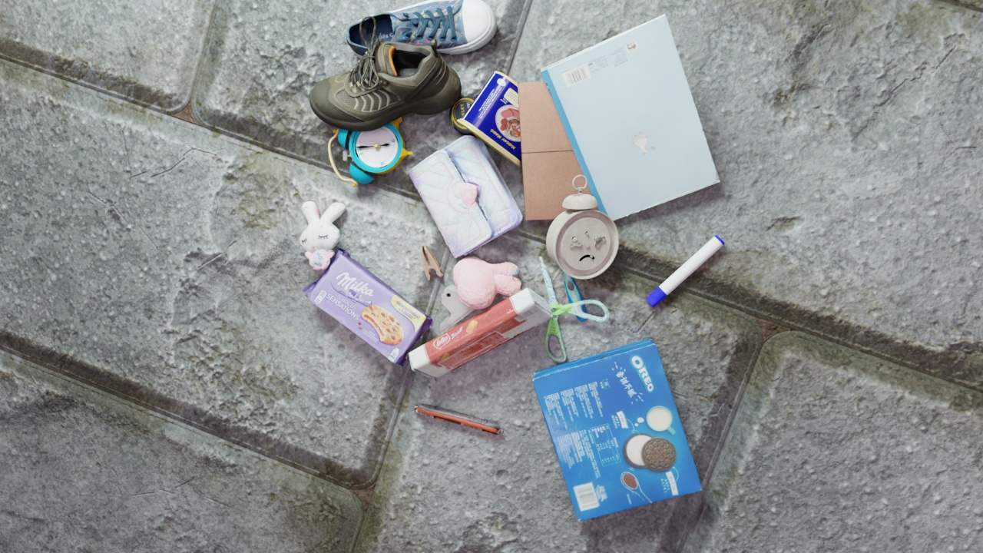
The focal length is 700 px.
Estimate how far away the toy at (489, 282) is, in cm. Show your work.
Edge pixels: (453, 283), (521, 283)
Physical span ~ 10.4 cm
Span in pixels = 521 - 453 = 68 px
Depth = focal length * physical span / span in pixels = 700 * 10.4 / 68 = 107.1 cm
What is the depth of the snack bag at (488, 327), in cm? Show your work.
Edge pixels: (412, 368), (544, 300)
Physical span ~ 23.0 cm
Span in pixels = sqrt((544 - 412)**2 + (368 - 300)**2) = 148 px
Depth = focal length * physical span / span in pixels = 700 * 23.0 / 148 = 108.8 cm
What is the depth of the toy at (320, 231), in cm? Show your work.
Edge pixels: (316, 203), (313, 269)
Physical span ~ 10.5 cm
Span in pixels = sqrt((316 - 313)**2 + (269 - 203)**2) = 66 px
Depth = focal length * physical span / span in pixels = 700 * 10.5 / 66 = 111.4 cm
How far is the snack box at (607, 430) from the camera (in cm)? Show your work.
Edge pixels: (593, 354), (643, 505)
Physical span ~ 24.5 cm
Span in pixels = sqrt((643 - 593)**2 + (505 - 354)**2) = 159 px
Depth = focal length * physical span / span in pixels = 700 * 24.5 / 159 = 107.9 cm
